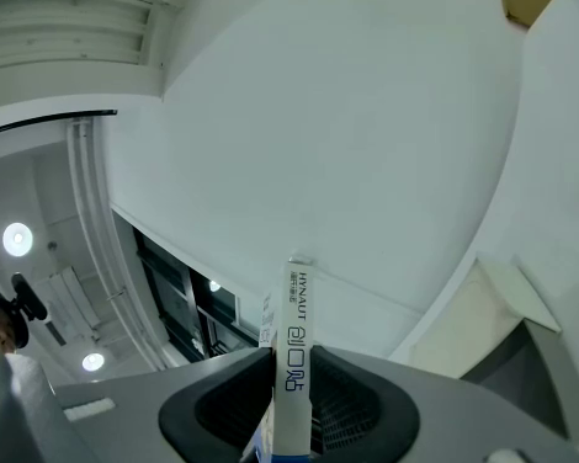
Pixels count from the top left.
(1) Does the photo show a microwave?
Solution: No
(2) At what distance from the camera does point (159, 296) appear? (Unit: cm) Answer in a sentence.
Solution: The camera is separated from point (159, 296) by 337.6 centimeters.
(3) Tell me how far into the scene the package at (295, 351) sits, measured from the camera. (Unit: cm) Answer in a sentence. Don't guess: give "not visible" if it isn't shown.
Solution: Relative to the camera, the package at (295, 351) sits at a depth of 9.4 centimeters.
